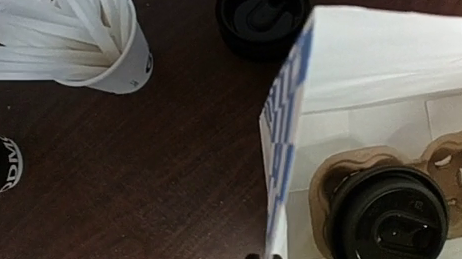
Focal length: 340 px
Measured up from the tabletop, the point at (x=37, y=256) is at 0.000 m.
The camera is 0.338 m above the tabletop.
